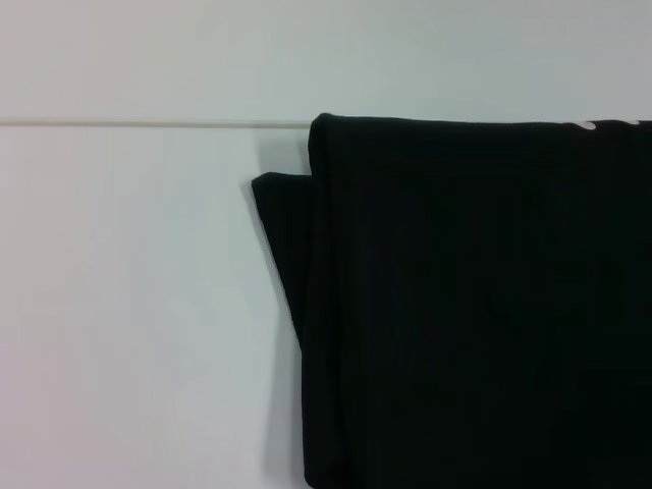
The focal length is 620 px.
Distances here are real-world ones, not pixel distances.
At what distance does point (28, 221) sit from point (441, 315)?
0.17m

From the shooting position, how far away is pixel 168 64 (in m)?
0.33

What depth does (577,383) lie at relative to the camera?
0.25 m

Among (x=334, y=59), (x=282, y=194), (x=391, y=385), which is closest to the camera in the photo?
(x=391, y=385)

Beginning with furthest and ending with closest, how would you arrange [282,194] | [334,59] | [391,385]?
1. [334,59]
2. [282,194]
3. [391,385]

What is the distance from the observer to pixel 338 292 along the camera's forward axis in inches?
9.71

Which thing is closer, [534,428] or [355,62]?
[534,428]

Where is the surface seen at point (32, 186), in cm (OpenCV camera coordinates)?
(-12.0, -2.6, 26.2)

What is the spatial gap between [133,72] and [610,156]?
25.9 cm

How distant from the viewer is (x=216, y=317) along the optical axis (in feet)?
0.80

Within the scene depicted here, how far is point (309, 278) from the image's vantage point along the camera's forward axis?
25.4 cm

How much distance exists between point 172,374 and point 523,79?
290mm

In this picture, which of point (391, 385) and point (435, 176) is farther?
point (435, 176)

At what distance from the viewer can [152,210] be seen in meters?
0.27

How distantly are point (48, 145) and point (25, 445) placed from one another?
134mm

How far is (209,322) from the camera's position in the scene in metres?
0.24

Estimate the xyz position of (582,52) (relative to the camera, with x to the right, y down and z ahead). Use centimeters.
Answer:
(18.1, -13.5, 43.2)

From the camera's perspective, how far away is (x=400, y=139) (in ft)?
1.00

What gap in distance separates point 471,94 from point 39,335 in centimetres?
27.1

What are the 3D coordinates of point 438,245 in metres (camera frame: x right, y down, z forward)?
(0.053, -0.001, 0.274)

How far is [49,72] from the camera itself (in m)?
0.30

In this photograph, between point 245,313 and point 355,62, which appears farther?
point 355,62

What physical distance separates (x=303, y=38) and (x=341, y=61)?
0.03m
